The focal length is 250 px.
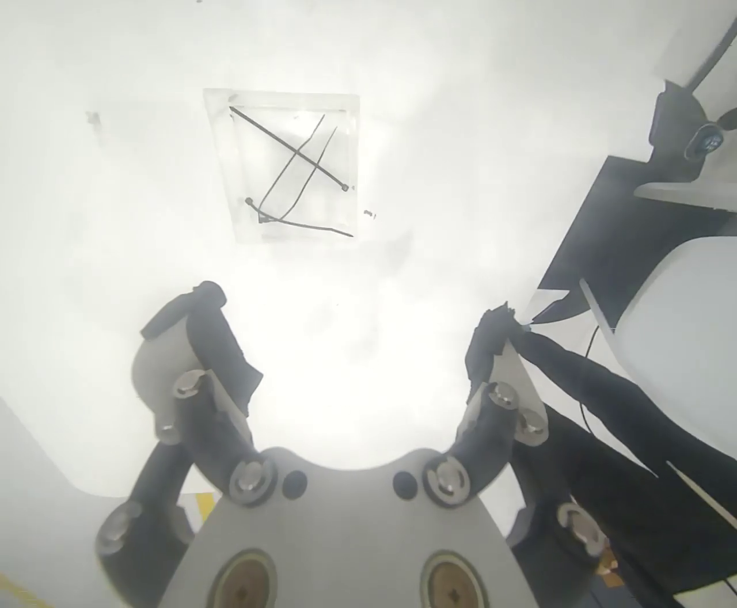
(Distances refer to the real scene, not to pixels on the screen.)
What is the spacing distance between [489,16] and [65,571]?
365.1cm

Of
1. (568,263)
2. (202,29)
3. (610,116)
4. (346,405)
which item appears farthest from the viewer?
(568,263)

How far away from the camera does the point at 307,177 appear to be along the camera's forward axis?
0.712 feet

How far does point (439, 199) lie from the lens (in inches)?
9.35

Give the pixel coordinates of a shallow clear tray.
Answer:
[341,129]

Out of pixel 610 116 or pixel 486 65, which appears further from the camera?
pixel 610 116

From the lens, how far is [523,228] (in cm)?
26.1

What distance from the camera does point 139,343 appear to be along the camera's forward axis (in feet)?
0.920

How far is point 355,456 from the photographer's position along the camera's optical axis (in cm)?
43.0

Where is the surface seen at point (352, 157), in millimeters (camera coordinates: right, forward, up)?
(-2, 214, 120)

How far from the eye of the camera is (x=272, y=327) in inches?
11.36

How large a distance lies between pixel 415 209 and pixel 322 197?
3.42 inches

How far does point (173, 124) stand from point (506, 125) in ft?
0.861

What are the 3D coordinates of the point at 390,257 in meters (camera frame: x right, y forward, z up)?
(0.037, 0.262, 0.046)

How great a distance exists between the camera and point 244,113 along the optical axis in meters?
0.192

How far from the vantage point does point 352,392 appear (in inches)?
13.95

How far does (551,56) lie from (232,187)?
10.50 inches

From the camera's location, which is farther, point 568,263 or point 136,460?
point 568,263
